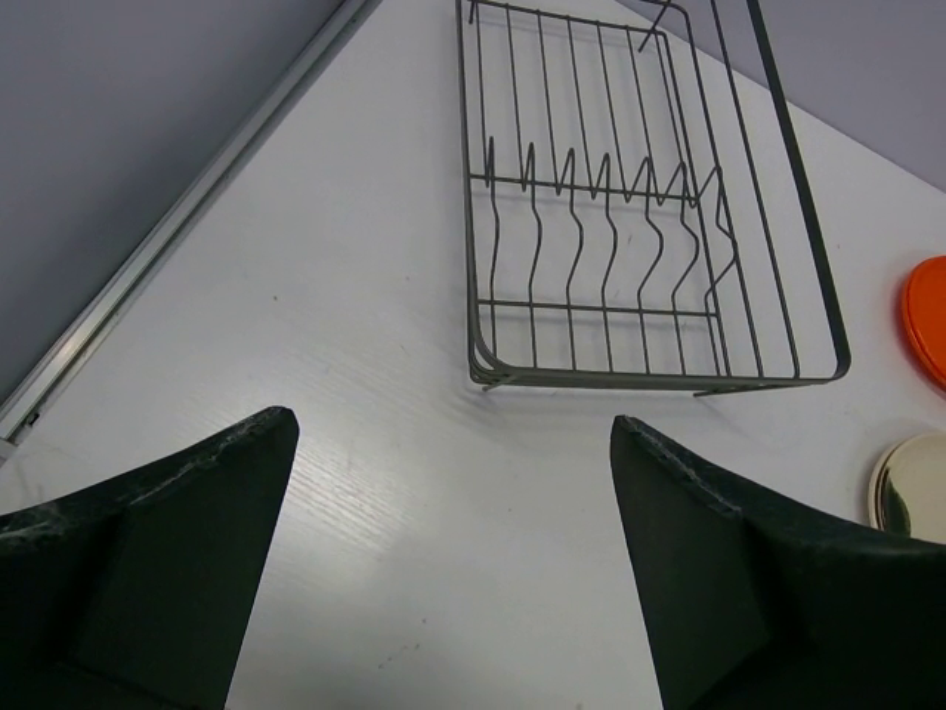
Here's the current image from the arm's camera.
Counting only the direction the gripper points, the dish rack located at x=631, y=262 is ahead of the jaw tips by 296 mm.
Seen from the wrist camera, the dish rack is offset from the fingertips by 138 mm right.
